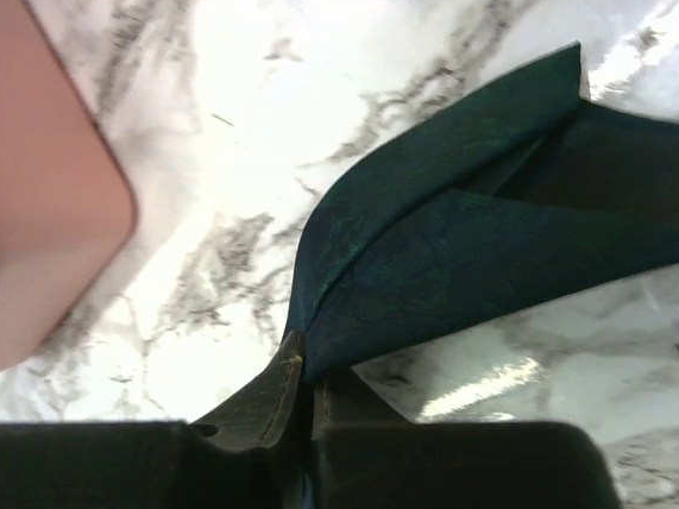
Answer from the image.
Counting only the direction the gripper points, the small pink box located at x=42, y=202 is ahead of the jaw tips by 8 cm.
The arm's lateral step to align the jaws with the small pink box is 12 cm to the left.
